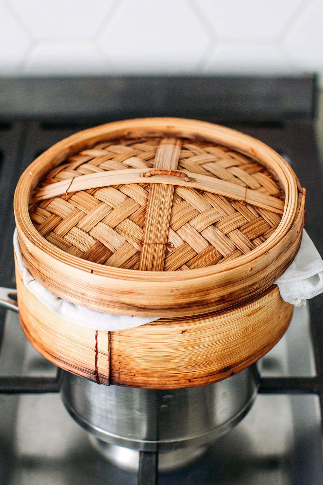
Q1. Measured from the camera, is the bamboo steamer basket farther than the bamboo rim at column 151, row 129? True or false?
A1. false

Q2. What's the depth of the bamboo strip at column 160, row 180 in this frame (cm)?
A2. 58.6 centimeters

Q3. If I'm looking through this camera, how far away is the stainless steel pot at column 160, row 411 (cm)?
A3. 58.6 centimeters

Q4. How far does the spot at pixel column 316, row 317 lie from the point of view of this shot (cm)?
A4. 72.7 centimeters

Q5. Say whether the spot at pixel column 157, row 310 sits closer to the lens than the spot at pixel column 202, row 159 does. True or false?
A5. true

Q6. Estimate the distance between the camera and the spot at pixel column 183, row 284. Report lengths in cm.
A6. 50.7 centimeters

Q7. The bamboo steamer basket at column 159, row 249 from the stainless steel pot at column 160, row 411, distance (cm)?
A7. 14.9 centimeters

